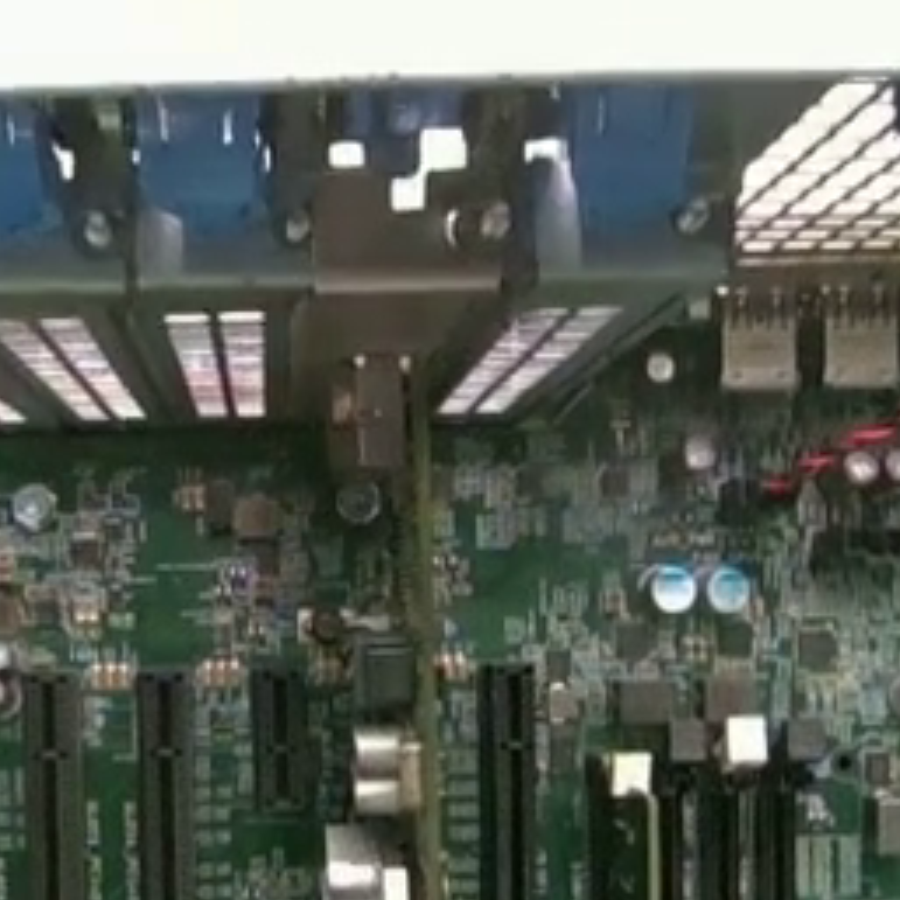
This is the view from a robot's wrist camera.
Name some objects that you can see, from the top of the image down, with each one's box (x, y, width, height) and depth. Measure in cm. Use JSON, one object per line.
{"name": "blue plastic clip", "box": [560, 84, 133, 158], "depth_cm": 12.8}
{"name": "blue plastic clip", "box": [350, 88, 112, 91], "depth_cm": 13.4}
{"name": "blue plastic clip", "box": [137, 98, 133, 140], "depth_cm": 12.9}
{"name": "blue capacitor", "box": [700, 564, 53, 52], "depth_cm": 24.4}

